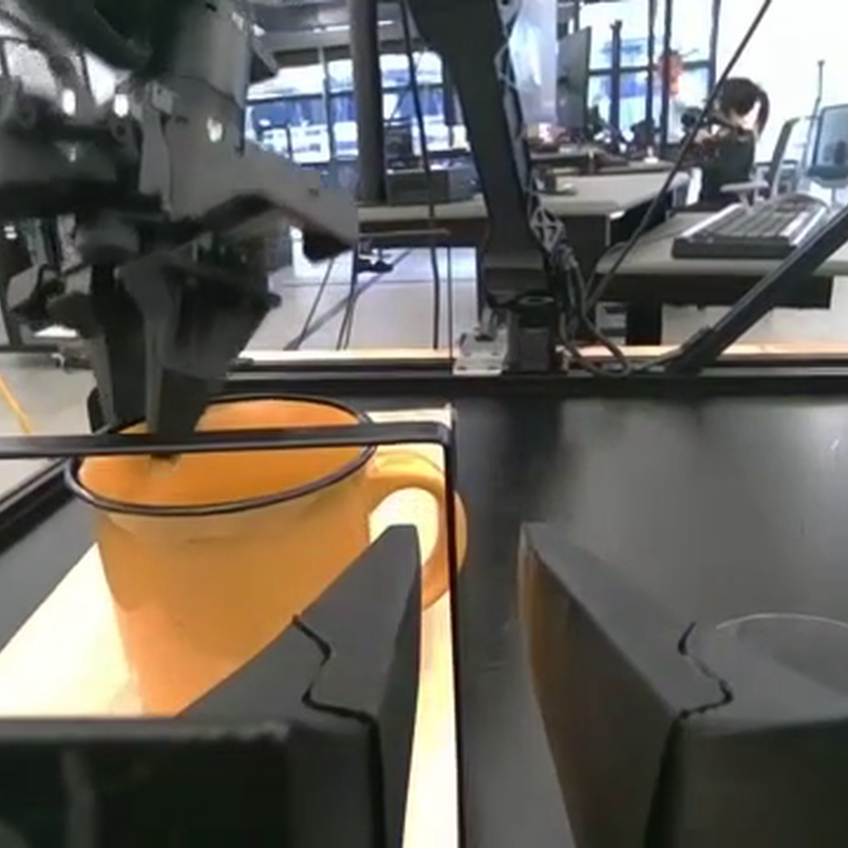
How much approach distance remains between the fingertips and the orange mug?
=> Around 12.2 centimeters forward.
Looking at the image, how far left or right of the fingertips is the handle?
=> Roughly 1.2 centimeters to the left for the handle.
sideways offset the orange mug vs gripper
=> Approximately 6.5 centimeters to the left.
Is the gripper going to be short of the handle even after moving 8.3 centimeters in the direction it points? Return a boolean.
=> true
